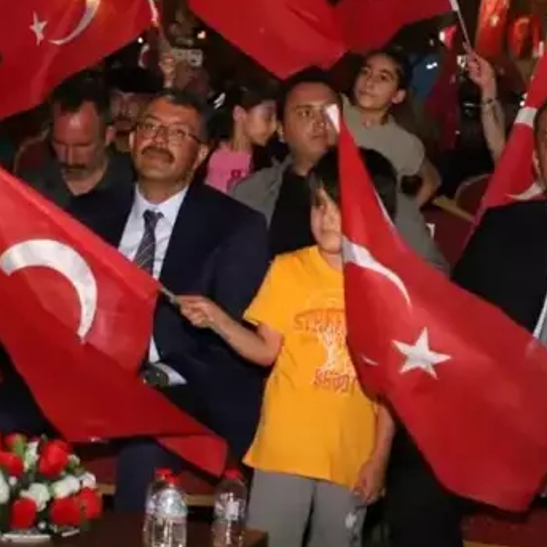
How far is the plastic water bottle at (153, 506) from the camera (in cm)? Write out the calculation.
Edges: (169, 469), (147, 541)
Physical span ≈ 18.2 cm
Apparent span = √((169 − 147)² + (541 − 469)²) = 75 px
Focal length ≈ 1870 px
Depth = focal length × physical span / apparent span = 1870 × 18.2 / 75 = 453.8 cm
